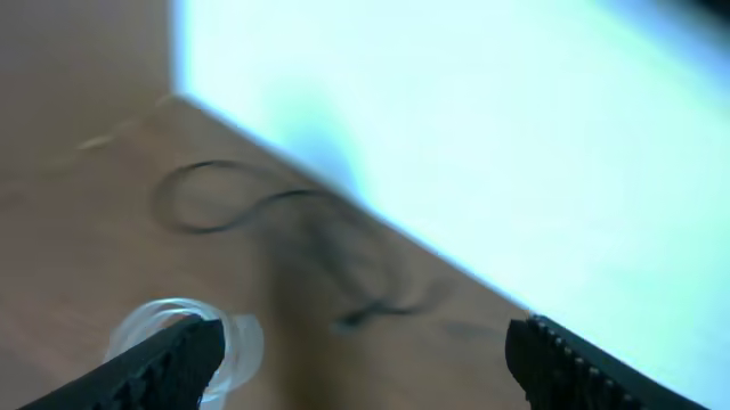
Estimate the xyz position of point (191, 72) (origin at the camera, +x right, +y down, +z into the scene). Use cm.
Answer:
(-25.0, -18.9, 52.2)

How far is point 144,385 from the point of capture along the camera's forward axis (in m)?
0.069

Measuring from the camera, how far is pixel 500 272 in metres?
0.535

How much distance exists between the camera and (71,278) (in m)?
0.371

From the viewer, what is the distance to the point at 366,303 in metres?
0.472

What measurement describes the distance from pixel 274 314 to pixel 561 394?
384mm

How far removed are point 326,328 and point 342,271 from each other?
0.256ft

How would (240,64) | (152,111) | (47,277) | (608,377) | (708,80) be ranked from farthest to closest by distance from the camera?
(152,111)
(240,64)
(47,277)
(708,80)
(608,377)

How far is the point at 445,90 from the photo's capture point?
0.386m

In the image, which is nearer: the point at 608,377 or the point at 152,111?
the point at 608,377

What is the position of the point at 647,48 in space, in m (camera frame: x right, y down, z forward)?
(0.226, -0.127, 0.296)

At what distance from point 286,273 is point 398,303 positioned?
5.94 inches

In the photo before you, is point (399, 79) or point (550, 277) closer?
point (399, 79)

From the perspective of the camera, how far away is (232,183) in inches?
19.58

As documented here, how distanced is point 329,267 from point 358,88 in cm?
22.6

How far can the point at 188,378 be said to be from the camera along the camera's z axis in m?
0.086

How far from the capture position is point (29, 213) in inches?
15.32
